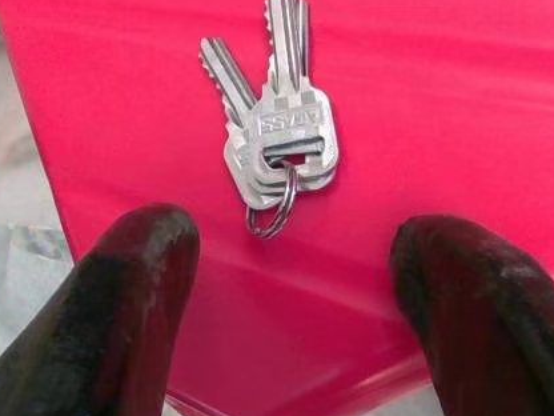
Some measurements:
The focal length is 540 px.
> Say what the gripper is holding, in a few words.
Nothing; its jaws are open.
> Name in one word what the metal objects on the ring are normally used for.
Unlocking
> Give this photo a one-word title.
Keys
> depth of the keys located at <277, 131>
4.7 inches
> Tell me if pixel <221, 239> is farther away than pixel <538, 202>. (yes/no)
Yes
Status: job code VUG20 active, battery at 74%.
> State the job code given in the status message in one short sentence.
The job code is VUG20.
